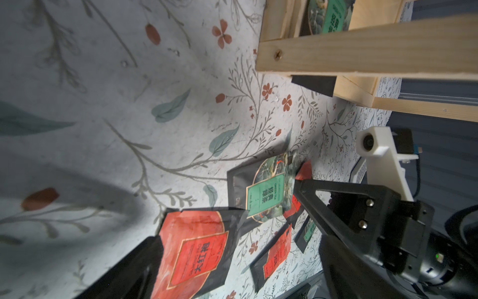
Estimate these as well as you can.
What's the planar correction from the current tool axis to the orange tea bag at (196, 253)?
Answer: Left by 3.6 cm, down by 5.0 cm.
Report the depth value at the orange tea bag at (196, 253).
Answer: About 14.2 cm.
